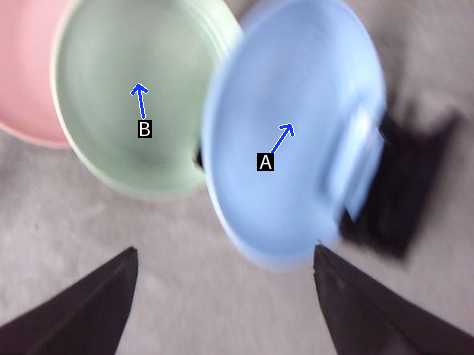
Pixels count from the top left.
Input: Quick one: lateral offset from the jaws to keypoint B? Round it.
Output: 8 centimeters to the left
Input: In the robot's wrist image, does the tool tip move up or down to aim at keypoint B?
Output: up
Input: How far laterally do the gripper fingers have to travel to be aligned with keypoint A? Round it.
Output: 6 centimeters to the right
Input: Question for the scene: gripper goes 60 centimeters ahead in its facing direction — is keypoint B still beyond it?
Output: no
